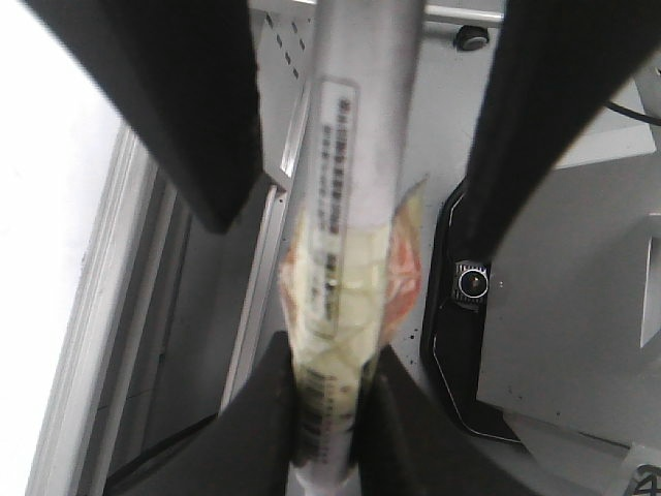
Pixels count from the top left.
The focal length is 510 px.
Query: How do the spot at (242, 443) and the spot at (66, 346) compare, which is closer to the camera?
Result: spot at (242, 443)
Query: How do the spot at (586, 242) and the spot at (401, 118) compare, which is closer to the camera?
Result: spot at (401, 118)
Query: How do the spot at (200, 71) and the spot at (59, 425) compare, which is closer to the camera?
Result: spot at (200, 71)
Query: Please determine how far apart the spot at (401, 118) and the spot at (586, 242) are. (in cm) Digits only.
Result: 59.4
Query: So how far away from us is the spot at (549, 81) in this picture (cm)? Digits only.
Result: 5.4
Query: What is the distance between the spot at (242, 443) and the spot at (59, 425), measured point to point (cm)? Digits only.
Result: 22.1
